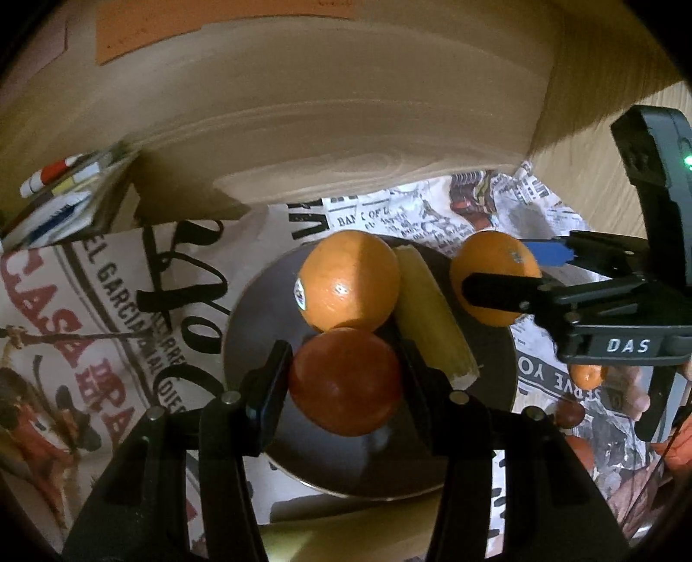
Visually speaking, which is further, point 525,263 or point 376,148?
point 376,148

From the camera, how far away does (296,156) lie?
0.220 m

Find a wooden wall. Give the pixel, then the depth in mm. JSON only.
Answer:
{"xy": [346, 130], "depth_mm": 219}

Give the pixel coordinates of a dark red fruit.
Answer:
(569, 414)

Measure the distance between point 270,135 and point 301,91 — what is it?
46 mm

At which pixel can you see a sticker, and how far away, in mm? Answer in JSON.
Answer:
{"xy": [300, 294], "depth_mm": 148}

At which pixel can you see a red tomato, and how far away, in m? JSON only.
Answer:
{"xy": [346, 383], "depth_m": 0.092}

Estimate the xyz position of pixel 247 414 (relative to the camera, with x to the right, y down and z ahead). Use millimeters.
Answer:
(-30, 41, 69)

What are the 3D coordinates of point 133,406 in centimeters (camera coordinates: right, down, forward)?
(-14.9, 8.9, 12.6)

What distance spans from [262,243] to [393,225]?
0.458 ft

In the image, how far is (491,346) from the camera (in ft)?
0.539

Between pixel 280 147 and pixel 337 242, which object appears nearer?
pixel 337 242

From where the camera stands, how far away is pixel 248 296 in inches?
7.02

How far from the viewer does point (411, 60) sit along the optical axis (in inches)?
7.07

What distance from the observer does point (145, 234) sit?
118 mm

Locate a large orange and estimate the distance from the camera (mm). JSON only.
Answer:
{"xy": [491, 253], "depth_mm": 136}

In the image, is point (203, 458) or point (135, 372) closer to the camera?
point (203, 458)

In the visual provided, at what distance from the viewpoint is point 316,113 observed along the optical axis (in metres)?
0.196

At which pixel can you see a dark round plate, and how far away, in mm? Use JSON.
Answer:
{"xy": [329, 471], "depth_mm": 109}

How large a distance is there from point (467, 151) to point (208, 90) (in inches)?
11.71

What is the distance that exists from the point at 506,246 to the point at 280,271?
157 millimetres

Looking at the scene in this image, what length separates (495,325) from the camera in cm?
14.2

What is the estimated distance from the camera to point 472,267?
5.60 inches
